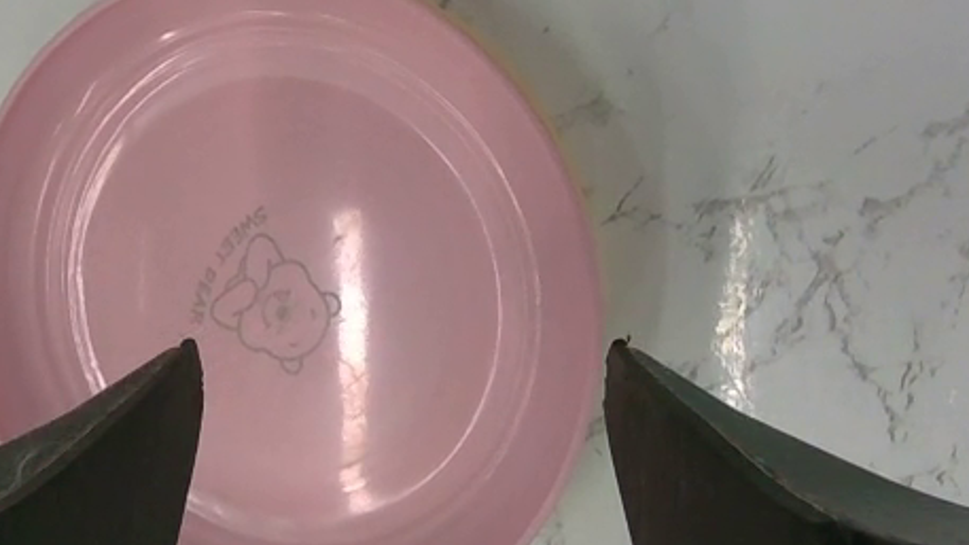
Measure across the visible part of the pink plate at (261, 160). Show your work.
True size ~ 19.2 cm
Opposite edges: (48, 44), (527, 540)
Size in the image = sqrt((527 - 48)**2 + (540 - 44)**2) = 690 px
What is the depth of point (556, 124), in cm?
23.9
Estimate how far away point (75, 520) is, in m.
0.093
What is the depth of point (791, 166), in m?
0.224
